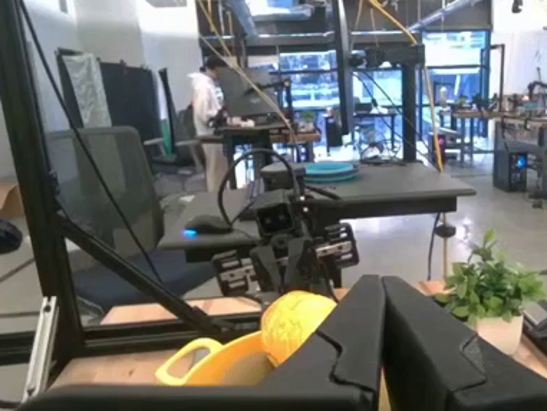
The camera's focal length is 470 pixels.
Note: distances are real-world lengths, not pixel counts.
- direct distance the point at (30, 219)–the point at (152, 17): 5.40 meters
- the point at (30, 219) distance to camera: 0.73 meters
- the point at (152, 17) depth estimate: 5.58 meters
- distance from camera to the point at (468, 51): 5.18 meters
- the point at (210, 380) distance from viewpoint: 0.31 meters
- straight-line distance the point at (477, 118) to the point at (408, 127): 4.28 meters
- viewer distance to the point at (414, 230): 3.79 meters
- measured distance the point at (414, 230) to the point at (210, 380): 3.69 meters
